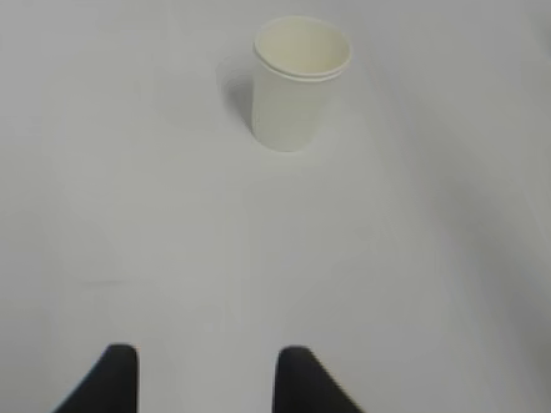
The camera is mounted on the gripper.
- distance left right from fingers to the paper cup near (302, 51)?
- Taken left-right from the claw, the paper cup near (302, 51) is located 7.5 centimeters right.
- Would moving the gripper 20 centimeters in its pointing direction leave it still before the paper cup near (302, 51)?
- Yes
